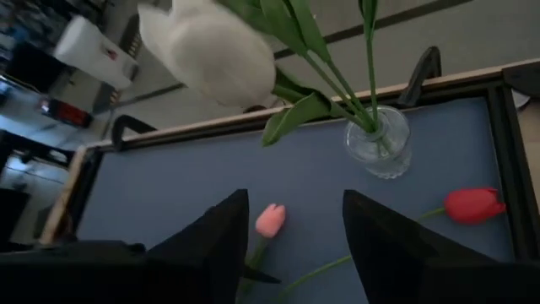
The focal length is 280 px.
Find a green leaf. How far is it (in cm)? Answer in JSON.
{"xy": [314, 40], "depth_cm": 22.3}
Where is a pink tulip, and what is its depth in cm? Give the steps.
Pixel: (271, 219)
Opposite edges: (261, 234), (281, 205)
Span in pixels = sqrt((281 - 261)^2 + (234 - 205)^2) = 35 px
Real span ≈ 4.8 cm
Depth = focal length * real span / span in pixels = 280 * 4.8 / 35 = 38.4 cm
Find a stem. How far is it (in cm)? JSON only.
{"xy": [295, 284], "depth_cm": 35.5}
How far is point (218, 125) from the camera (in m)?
0.533
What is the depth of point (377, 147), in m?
0.279
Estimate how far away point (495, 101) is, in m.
0.300
